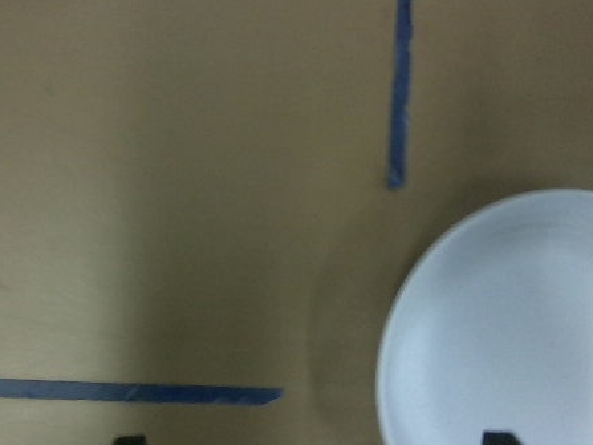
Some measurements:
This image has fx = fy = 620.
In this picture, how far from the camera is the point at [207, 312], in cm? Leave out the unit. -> 33.0
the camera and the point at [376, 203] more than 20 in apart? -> nope
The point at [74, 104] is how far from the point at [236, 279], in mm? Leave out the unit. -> 126
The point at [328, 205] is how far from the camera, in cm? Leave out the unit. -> 33.6
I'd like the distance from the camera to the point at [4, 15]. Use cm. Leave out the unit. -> 31.4
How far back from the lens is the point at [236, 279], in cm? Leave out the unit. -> 33.2
